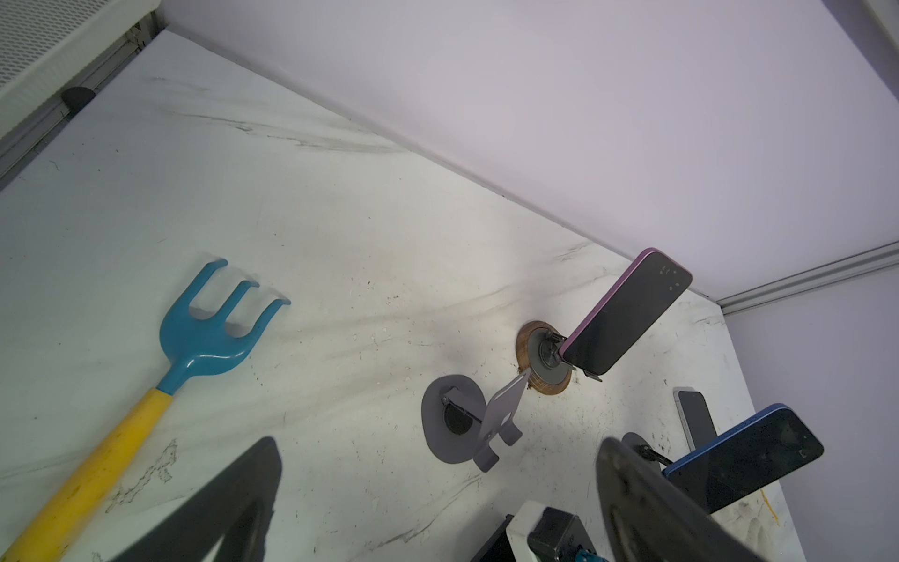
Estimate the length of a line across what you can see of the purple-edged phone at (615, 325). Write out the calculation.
Actual size ≈ 14.5 cm
Edges: (579, 367), (672, 260)
Size in pixels = √((672 − 579)² + (367 − 260)²) = 142 px
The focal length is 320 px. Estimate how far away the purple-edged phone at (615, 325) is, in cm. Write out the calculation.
Distance from the camera = focal length × actual size / size in pixels = 320 × 14.5 / 142 = 32.7 cm
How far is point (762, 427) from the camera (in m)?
0.342
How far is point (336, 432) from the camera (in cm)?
28.8
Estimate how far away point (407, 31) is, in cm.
38.1
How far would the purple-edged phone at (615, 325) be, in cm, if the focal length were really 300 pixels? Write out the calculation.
Distance from the camera = focal length × actual size / size in pixels = 300 × 14.5 / 142 = 30.6 cm
